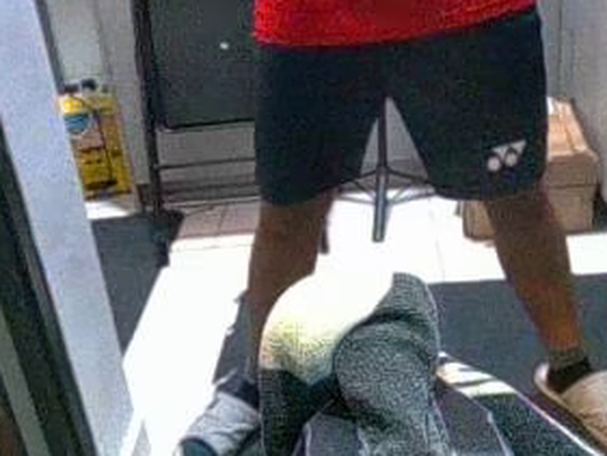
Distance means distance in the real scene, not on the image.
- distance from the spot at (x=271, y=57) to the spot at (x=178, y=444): 0.594 m.
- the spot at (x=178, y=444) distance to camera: 1.331 m.
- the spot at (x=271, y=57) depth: 1.164 m.
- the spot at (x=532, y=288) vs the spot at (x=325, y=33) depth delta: 0.189 m.
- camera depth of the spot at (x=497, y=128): 1.167 m.
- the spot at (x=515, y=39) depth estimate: 1.136 m.
